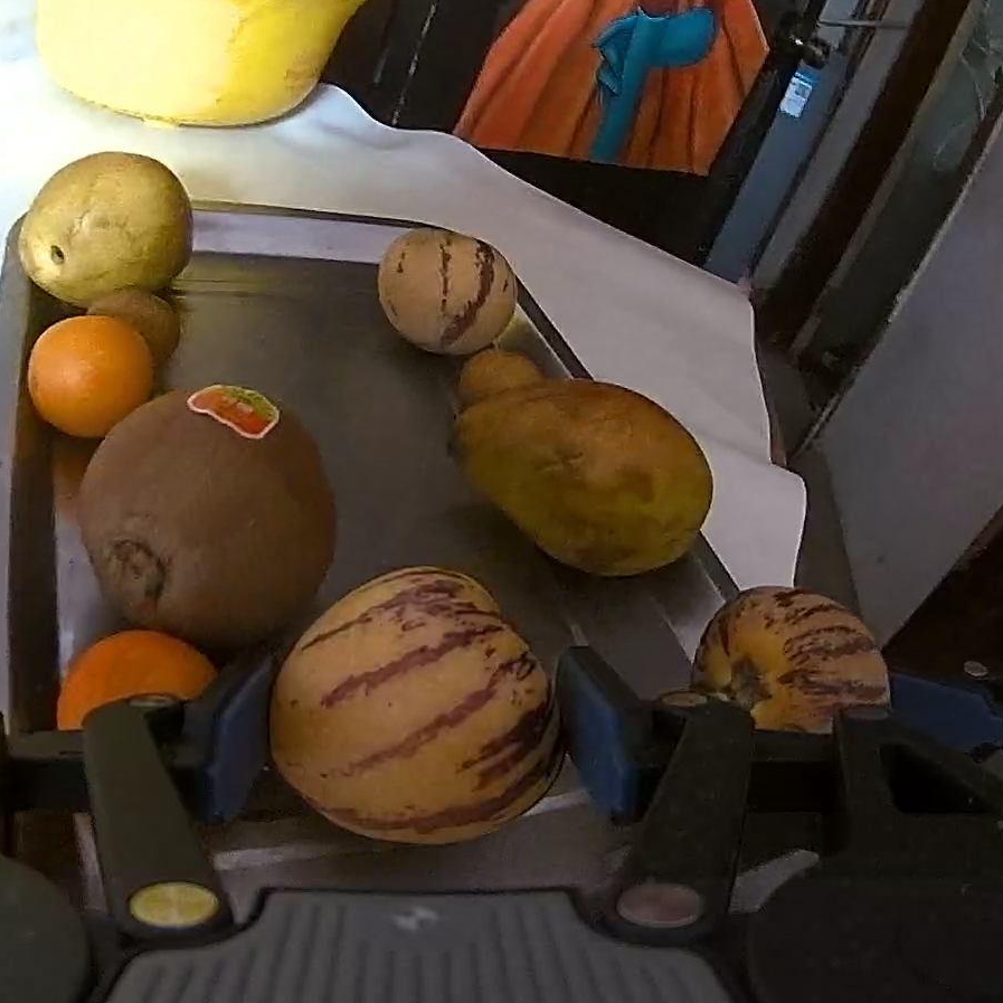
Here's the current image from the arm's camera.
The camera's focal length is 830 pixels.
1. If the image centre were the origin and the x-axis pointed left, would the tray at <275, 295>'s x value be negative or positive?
Positive
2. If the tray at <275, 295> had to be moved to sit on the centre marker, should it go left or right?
Right
